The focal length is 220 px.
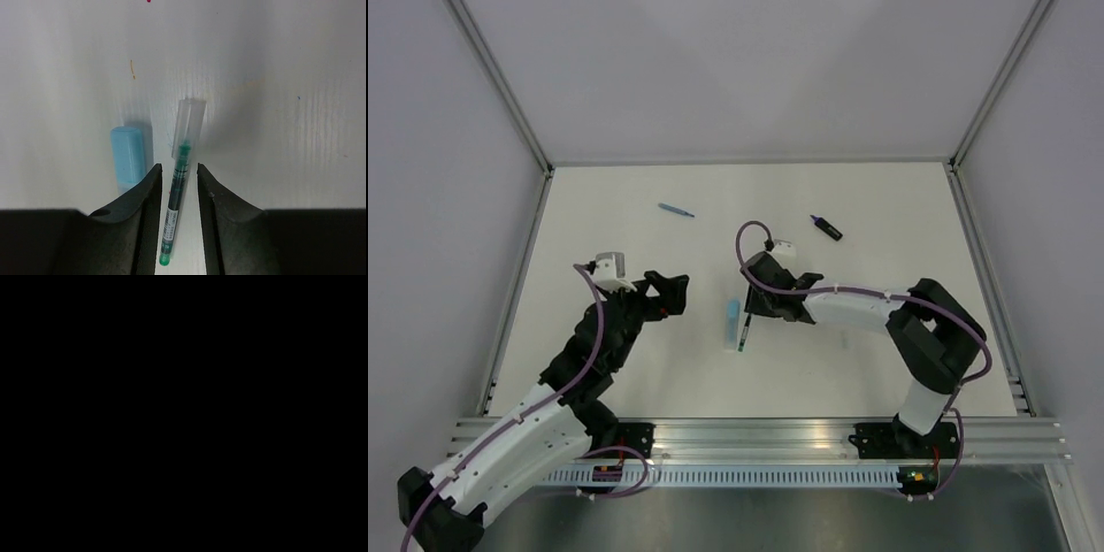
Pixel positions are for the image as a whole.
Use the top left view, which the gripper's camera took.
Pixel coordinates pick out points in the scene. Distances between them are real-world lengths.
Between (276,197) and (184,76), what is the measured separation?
0.100 meters

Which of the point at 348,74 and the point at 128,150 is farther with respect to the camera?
the point at 128,150

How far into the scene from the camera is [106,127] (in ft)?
0.583

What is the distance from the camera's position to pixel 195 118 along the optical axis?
0.151 meters

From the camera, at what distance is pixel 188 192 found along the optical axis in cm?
16.9

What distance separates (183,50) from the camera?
0.142 metres

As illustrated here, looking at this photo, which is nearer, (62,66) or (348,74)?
(348,74)

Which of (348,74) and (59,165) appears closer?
(348,74)

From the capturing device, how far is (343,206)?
0.135 metres

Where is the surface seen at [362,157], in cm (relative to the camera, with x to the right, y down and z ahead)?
(10.3, 1.1, 12.5)

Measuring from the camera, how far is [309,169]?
13.6cm

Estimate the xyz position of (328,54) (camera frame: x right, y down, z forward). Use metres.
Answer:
(0.078, -0.044, 0.118)

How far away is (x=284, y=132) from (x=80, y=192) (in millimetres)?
181

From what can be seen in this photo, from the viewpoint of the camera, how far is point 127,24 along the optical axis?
0.150 m

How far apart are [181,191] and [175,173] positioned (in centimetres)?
1.4

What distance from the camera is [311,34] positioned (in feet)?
0.386

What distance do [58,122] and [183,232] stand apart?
142 millimetres
